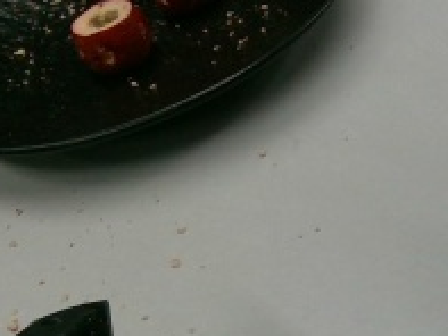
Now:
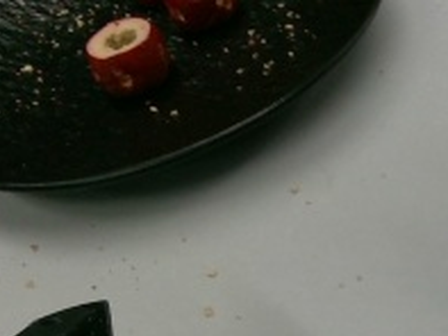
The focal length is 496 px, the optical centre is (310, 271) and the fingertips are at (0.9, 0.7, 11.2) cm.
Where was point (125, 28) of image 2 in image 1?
[108, 9]
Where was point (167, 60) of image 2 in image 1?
[148, 39]
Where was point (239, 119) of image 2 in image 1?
[212, 83]
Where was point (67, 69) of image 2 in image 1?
[57, 52]
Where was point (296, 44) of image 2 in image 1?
[269, 21]
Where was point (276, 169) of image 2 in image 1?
[247, 136]
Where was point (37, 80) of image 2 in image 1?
[29, 62]
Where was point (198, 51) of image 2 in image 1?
[180, 32]
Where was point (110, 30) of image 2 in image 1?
[94, 11]
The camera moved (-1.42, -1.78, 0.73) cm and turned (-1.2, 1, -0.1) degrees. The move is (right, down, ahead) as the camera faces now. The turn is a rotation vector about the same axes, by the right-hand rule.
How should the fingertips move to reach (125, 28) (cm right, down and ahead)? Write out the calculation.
Match in image 1: (108, 9)
Lens distortion: small
Corrected for the turn = (108, 9) rotated by (1.2, -1, 0.1) degrees = (96, -7)
Disparity in y = -7 - 28 = -35 px
Pixels from centre = -7 - 271 = -278 px
Depth = (focal length * move down - pixels from centre * move ahead) / disparity = (496 * (-1.78) - (-278) * 0.73) / (-35) = (-882.88 - (-202.94)) / (-35) = -679.94 / (-35) = 19.4 cm
Right of the camera = (x - centre x) * depth / focal length = (125 - 310) * 19.4 / 496 = -7.2 cm
Down from the camera = (y - centre y) * depth / focal length = (28 - 271) * 19.4 / 496 = -9.5 cm
Offset = (right, down, depth) - fingertips = (-7.2, -9.5, 19.4) - (0.9, 0.7, 11.2) = (-8.1, -10.2, 8.2) cm
Between the fingers? no
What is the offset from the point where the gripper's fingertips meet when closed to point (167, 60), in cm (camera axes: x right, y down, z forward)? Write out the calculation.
Match in image 1: (148, 39)
Lens distortion: small
Corrected for the turn = (148, 39) rotated by (1.2, -1, 0.1) degrees = (137, 24)
Disparity in y = 24 - 60 = -36 px
Pixels from centre = 24 - 271 = -247 px
Depth = (focal length * move down - pixels from centre * move ahead) / disparity = (496 * (-1.78) - (-247) * 0.73) / (-36) = (-882.88 - (-180.31)) / (-36) = -702.57 / (-36) = 19.5 cm
Right of the camera = (x - centre x) * depth / focal length = (167 - 310) * 19.5 / 496 = -5.6 cm
Down from the camera = (y - centre y) * depth / focal length = (60 - 271) * 19.5 / 496 = -8.3 cm
Offset = (right, down, depth) - fingertips = (-5.6, -8.3, 19.5) - (0.9, 0.7, 11.2) = (-6.5, -9.0, 8.3) cm
Between the fingers? no
